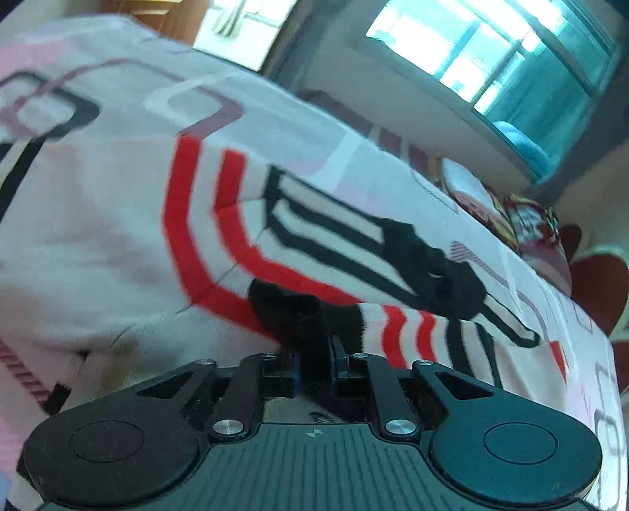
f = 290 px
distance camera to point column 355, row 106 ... 154.6 centimetres
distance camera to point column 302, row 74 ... 140.0 centimetres
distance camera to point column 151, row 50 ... 26.6 centimetres
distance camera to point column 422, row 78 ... 139.0 centimetres
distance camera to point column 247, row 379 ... 8.4 centimetres
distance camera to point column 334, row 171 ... 26.3 centimetres
